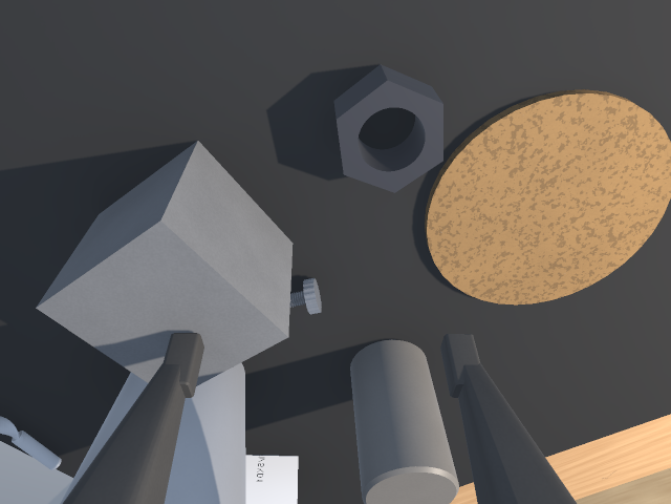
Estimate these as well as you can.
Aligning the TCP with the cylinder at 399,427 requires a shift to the right.
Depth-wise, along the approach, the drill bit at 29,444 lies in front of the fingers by 0.025 metres.
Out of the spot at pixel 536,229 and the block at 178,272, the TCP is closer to the block at 178,272.
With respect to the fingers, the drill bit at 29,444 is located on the left.
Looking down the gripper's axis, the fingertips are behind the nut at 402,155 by 0.050 metres.
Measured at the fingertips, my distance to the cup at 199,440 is 0.068 metres.
